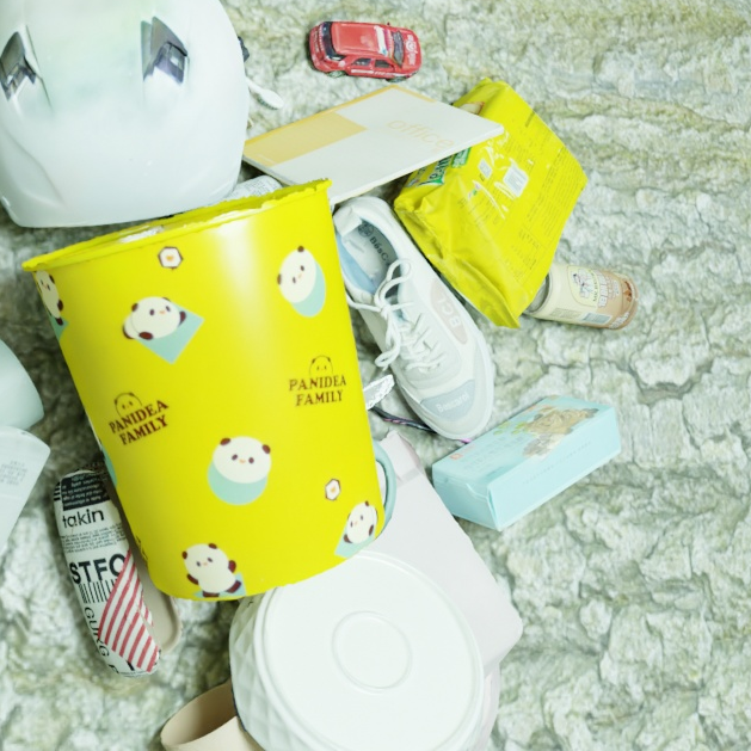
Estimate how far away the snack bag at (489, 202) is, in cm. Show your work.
Edge pixels: (543, 120), (443, 277)
Actual size ≈ 17.6 cm
Size in the image = √((543 − 443)² + (277 − 120)²) = 186 px
Focal length ≈ 1100 px
Distance = focal length × actual size ÷ size in the image = 1100 × 17.6 ÷ 186 = 104.1 cm
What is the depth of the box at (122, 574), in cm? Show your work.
Edge pixels: (60, 478), (156, 669)
Actual size ≈ 16.7 cm
Size in the image = √((156 − 60)² + (669 − 478)²) = 214 px
Distance = focal length × actual size ÷ size in the image = 1100 × 16.7 ÷ 214 = 85.8 cm
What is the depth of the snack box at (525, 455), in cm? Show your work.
Edge pixels: (448, 510), (613, 409)
Actual size ≈ 17.9 cm
Size in the image = √((613 − 448)² + (510 − 409)²) = 193 px
Distance = focal length × actual size ÷ size in the image = 1100 × 17.9 ÷ 193 = 102.0 cm
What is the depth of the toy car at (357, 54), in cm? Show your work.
Edge pixels: (307, 43), (422, 55)
Actual size ≈ 11.1 cm
Size in the image = √((422 − 307)² + (55 − 43)²) = 116 px
Distance = focal length × actual size ÷ size in the image = 1100 × 11.1 ÷ 116 = 105.3 cm
